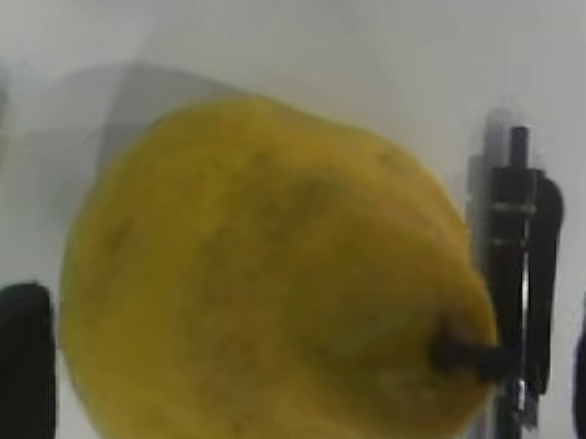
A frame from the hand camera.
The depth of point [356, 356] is 13 cm.
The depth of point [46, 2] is 20 cm.
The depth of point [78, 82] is 20 cm.
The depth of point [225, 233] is 15 cm.
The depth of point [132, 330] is 15 cm.
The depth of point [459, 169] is 21 cm.
